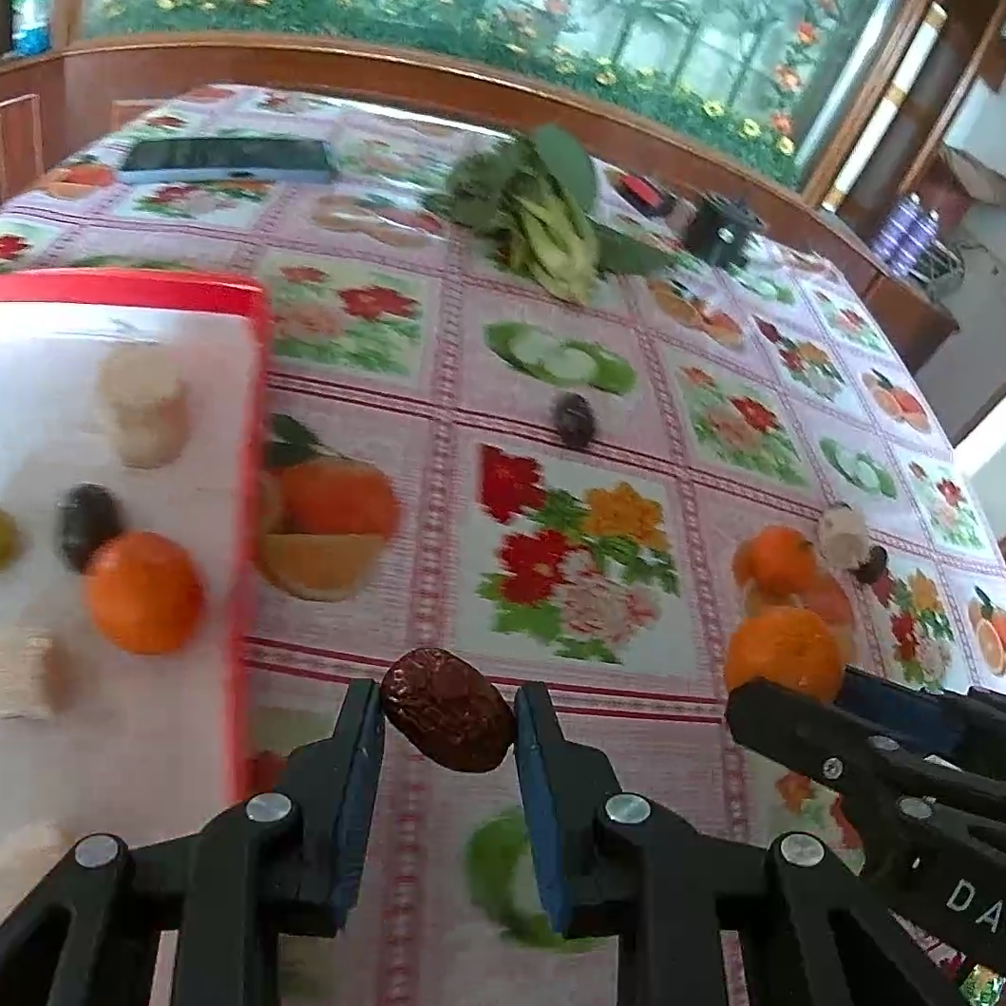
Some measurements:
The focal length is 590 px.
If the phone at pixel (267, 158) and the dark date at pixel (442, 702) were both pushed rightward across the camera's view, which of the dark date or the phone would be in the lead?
The dark date.
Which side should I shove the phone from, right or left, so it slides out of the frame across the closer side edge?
Right.
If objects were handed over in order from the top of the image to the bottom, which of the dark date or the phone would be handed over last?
The dark date.
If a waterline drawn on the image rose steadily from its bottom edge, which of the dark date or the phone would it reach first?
The dark date.
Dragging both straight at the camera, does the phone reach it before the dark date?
No.
